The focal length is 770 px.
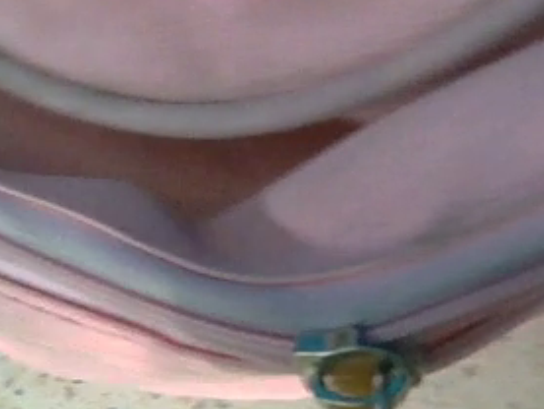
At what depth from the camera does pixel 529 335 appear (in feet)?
0.479

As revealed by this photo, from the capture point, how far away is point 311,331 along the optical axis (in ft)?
0.299

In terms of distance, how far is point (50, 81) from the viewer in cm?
11.8

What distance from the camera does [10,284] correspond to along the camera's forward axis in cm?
10.5

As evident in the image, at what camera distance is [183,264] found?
0.096m

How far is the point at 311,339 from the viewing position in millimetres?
91

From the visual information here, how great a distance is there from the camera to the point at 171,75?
0.114 metres

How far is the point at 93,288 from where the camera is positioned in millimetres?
98
